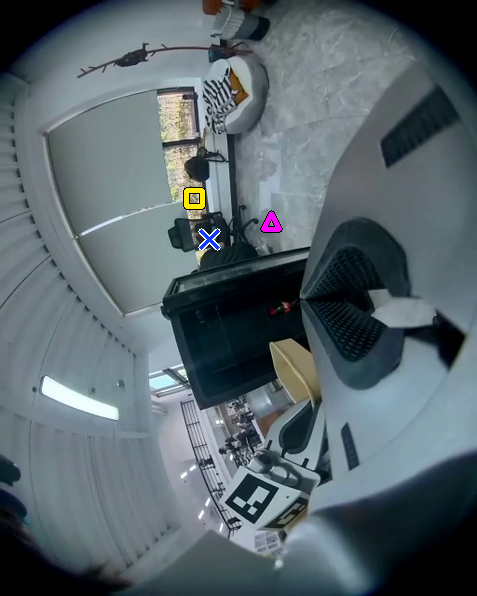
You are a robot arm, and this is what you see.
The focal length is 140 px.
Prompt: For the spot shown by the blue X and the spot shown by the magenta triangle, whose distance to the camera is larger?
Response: the spot shown by the blue X

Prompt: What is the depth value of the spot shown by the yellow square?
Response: 1.84 meters

